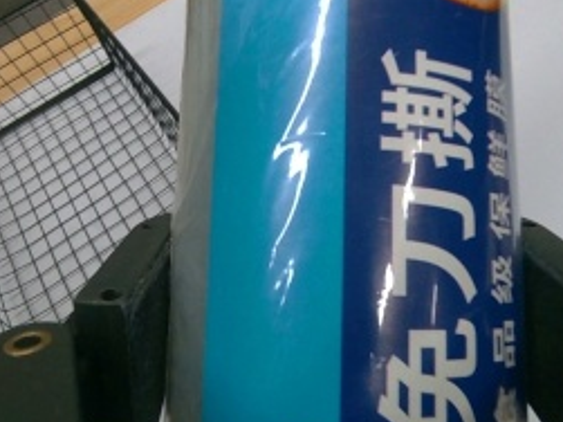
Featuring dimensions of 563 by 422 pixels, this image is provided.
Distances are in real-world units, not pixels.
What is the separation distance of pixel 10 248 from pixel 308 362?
1.079 feet

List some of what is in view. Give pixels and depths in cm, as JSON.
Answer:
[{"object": "roll", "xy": [346, 225], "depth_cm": 6.4}, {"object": "basket", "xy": [10, 182], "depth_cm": 35.8}]

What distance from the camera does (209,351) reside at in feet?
0.22

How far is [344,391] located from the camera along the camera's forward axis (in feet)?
0.20

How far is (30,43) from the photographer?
17.07 inches

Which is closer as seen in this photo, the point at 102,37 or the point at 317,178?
the point at 317,178

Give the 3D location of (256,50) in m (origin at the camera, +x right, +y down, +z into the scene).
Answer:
(-0.004, -0.023, 0.071)

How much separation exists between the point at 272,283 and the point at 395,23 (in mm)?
40

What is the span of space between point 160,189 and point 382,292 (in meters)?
0.29

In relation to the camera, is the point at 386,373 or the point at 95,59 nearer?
the point at 386,373

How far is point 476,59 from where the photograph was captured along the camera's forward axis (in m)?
0.07

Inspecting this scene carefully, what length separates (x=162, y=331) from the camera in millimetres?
81

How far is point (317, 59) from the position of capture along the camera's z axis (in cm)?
6.7

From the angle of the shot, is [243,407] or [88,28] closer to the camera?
[243,407]

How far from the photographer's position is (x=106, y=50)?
14.89 inches

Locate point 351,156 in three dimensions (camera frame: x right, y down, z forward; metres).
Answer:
(0.009, -0.007, 0.065)

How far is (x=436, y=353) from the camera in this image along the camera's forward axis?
2.46 inches

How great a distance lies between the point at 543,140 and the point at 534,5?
12.2cm
